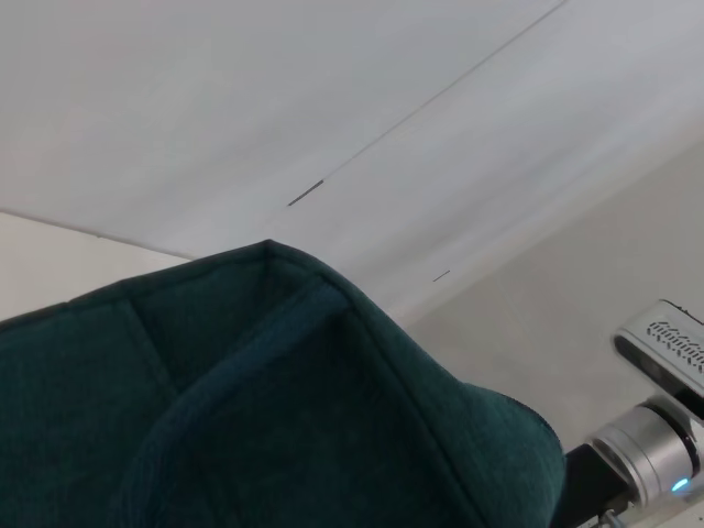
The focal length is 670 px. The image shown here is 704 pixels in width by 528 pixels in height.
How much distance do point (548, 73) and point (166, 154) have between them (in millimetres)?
424

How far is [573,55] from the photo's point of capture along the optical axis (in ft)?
2.287

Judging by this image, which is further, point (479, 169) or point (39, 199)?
point (479, 169)

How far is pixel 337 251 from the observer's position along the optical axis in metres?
0.863

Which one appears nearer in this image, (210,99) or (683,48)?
(210,99)

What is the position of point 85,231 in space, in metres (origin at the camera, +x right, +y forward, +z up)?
(-0.200, 0.521, 0.027)

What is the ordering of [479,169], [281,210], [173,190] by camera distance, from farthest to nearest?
1. [479,169]
2. [281,210]
3. [173,190]

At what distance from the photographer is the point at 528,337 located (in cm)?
160.0

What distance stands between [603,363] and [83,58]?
1.433 m

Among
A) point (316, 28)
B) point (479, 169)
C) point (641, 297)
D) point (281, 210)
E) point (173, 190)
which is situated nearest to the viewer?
point (316, 28)

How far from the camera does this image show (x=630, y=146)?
1.212 metres

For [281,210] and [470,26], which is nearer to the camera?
[470,26]

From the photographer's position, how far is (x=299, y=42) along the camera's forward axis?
0.445 metres

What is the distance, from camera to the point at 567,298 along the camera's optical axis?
1.585 m

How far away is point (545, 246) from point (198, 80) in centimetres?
131.7

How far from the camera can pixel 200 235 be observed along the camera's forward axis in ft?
2.054

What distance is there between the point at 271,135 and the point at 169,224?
4.86 inches

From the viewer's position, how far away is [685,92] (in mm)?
1070

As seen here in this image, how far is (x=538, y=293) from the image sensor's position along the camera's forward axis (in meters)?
1.605

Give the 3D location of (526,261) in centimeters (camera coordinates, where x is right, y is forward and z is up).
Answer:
(43.8, 162.0, 1.4)

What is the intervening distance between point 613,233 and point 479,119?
0.989 m

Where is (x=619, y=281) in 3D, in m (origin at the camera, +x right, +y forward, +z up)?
(0.634, 1.557, -0.033)

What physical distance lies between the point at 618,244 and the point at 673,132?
0.344m
